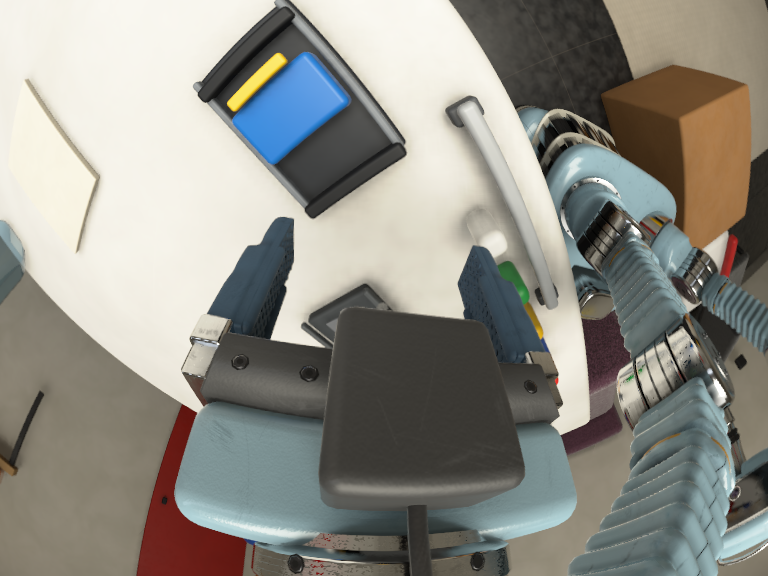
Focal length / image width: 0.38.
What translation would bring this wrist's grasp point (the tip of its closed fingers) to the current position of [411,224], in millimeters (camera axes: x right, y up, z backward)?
(30, 48, -149)

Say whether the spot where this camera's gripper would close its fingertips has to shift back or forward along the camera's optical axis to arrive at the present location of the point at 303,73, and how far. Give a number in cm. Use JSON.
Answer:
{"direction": "forward", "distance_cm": 2.1}

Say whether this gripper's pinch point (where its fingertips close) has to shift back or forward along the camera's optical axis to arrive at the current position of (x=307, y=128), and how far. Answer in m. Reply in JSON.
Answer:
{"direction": "forward", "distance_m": 0.051}

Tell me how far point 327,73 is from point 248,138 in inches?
3.38

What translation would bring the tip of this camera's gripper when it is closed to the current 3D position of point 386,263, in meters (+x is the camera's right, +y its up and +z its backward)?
(0.004, 0.009, -0.183)

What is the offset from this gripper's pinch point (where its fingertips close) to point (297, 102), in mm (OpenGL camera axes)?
(-67, 127, -36)

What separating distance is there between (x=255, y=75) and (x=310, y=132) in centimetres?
6.8

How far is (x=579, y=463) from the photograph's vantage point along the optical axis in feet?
5.173

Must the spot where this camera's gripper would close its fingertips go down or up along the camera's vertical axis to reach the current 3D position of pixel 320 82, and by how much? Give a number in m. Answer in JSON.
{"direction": "up", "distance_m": 0.138}

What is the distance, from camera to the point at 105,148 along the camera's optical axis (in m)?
0.217

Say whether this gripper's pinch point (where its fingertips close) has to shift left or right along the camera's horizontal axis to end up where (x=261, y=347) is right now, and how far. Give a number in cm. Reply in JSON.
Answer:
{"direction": "left", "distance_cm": 3.0}

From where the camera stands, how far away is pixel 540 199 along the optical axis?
28.2 cm

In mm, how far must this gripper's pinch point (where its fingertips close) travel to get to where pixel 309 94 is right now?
146

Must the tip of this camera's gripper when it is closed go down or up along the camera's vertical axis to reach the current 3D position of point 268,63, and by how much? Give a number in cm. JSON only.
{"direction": "up", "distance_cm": 14.6}

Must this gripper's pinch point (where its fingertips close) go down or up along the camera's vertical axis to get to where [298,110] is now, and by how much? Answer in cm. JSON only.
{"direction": "up", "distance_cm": 12.2}

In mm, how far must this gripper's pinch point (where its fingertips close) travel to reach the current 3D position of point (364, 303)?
204

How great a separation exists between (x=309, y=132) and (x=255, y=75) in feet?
0.220

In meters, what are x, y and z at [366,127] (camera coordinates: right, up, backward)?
(-0.015, 0.142, -0.233)

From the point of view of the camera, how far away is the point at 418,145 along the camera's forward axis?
0.251 m

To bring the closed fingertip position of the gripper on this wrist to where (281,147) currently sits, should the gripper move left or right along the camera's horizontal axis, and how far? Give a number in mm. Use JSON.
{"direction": "left", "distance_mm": 85}
